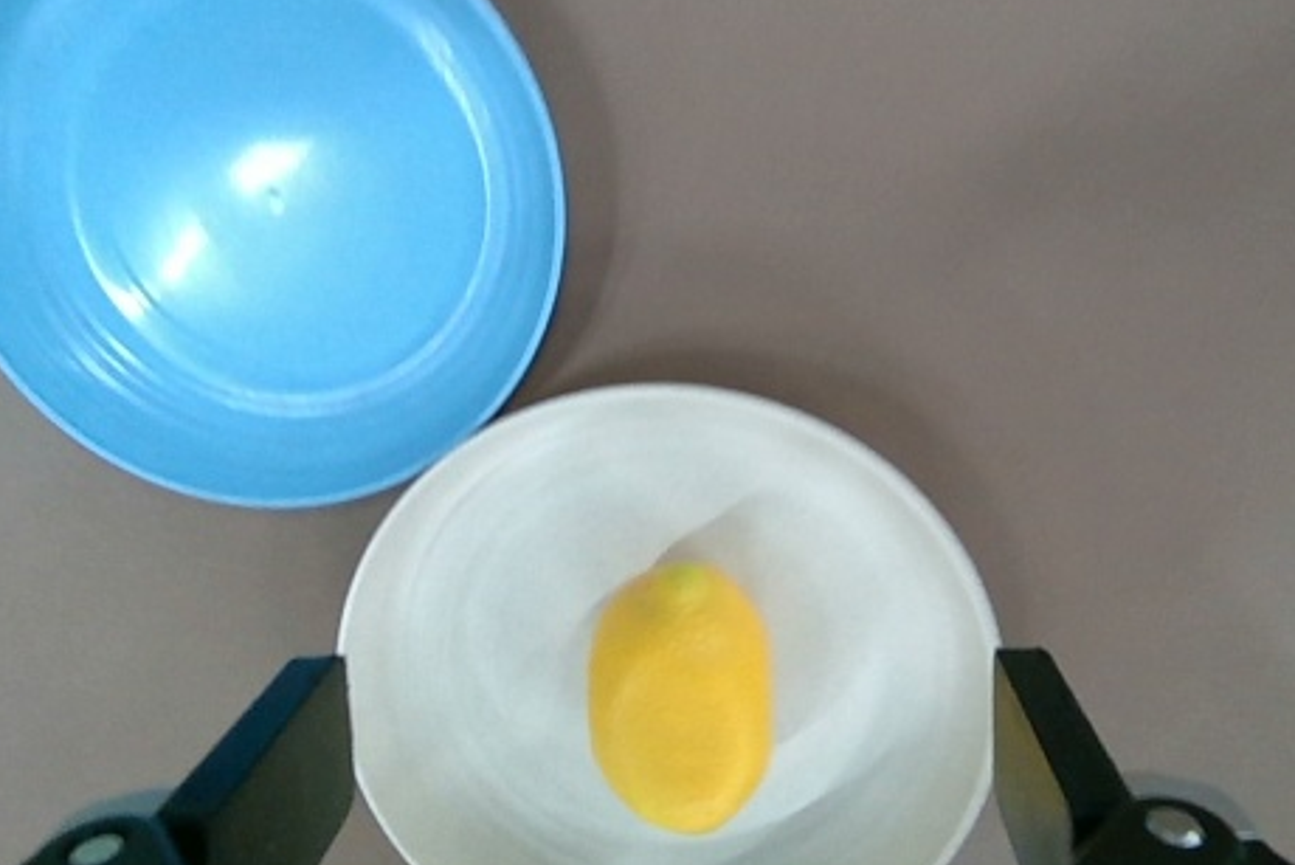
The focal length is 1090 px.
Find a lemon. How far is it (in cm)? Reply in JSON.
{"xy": [679, 694], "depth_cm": 32.5}
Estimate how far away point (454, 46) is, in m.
0.331
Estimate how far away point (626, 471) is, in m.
0.365
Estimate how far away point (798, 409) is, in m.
0.369
